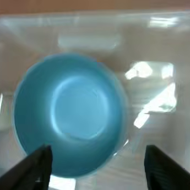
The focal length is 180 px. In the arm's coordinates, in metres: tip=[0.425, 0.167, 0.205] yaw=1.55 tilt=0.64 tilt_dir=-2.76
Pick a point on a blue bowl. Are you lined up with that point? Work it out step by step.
Blue bowl: pixel (69, 113)
Spot straight below the gripper: (131, 130)
Gap right in the image ≈ -0.097 m
Gap up in the image ≈ 0.027 m
Image right, in the arm's axes = (cos(yaw), sin(yaw)) = (cos(1.55), sin(1.55)) = (0.021, 1.000)
Image up, in the arm's axes = (-sin(yaw), cos(yaw)) = (-1.000, 0.021)
Move = gap right * image right + gap up * image up = -0.097 * (0.021, 1.000) + 0.027 * (-1.000, 0.021) = (-0.029, -0.096) m
Goal = tip + move = (0.425, 0.167) + (-0.029, -0.096) = (0.396, 0.071) m
Distance to move = sqrt((-0.029)^2 + (-0.096)^2) = 0.100 m
Lined up (within 0.02 m)? 0.100 >= 0.02, so no
